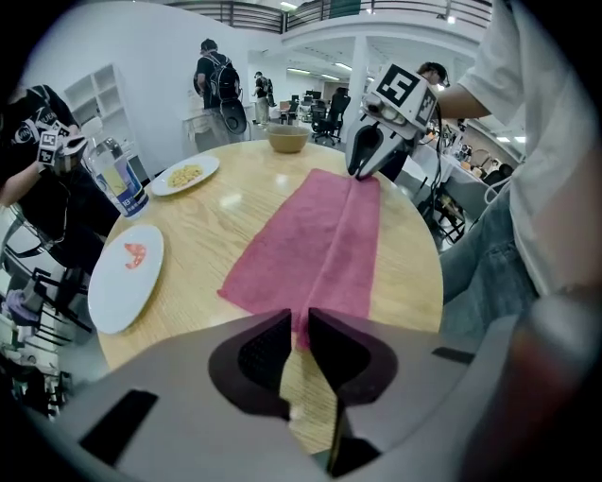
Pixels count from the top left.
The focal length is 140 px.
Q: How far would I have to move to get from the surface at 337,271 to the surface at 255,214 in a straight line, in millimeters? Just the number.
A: 128
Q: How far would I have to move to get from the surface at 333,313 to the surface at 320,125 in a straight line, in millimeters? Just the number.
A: 3761
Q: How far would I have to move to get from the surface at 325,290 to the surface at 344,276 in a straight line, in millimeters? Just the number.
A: 27
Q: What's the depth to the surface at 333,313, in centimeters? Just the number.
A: 9
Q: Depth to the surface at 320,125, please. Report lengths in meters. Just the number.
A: 2.69
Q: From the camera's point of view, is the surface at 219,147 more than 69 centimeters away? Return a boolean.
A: false
